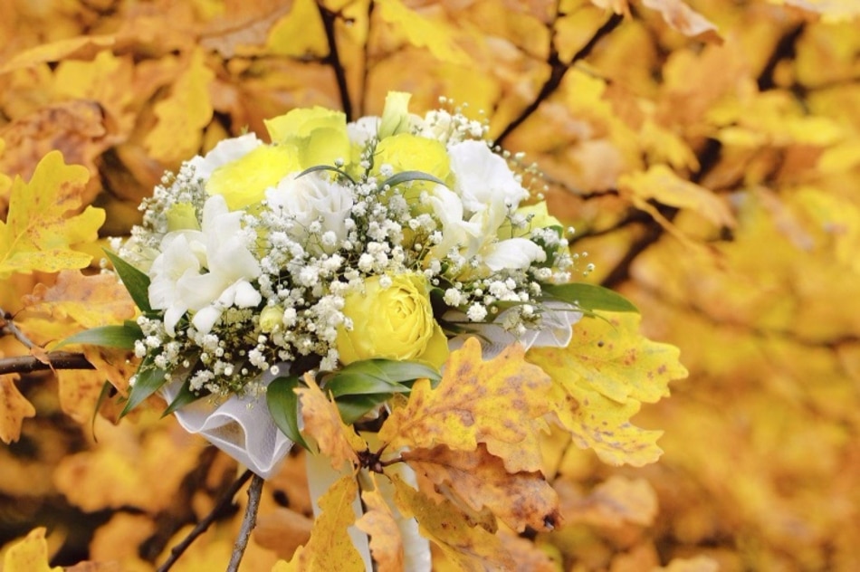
<question>Determine whether the white satin ribbon located at <235, 428> is positioned at a distance of less than 300 millimeters from the camera. Answer in JSON.</question>
<answer>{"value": false}</answer>
<question>closer to camera: the yellow autumn leaf located at <477, 408> or the surface at <89, 55>? Answer in JSON.</question>
<answer>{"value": "yellow autumn leaf located at <477, 408>"}</answer>
<question>Is the white flower cluster located at <334, 235> or the surface at <28, 115> the nearer one? Answer in JSON.</question>
<answer>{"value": "white flower cluster located at <334, 235>"}</answer>
<question>Depth estimate for the green leaf located at <377, 377>, please. Answer in millimeters. Answer in JSON.</question>
<answer>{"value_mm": 588}</answer>
<question>Is the surface at <523, 381> more than 1000 millimeters from where the picture was taken? Answer in JSON.</question>
<answer>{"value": false}</answer>
<question>Distance of the white freesia flower located at <198, 258> relative to the white flower cluster located at <334, 235>? Answer in millimeters. Answer in JSON.</question>
<answer>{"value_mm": 72}</answer>
<question>Estimate the distance from the camera to the white freesia flower located at <198, 258>. Answer in millimeters. Answer in JSON.</question>
<answer>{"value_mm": 612}</answer>
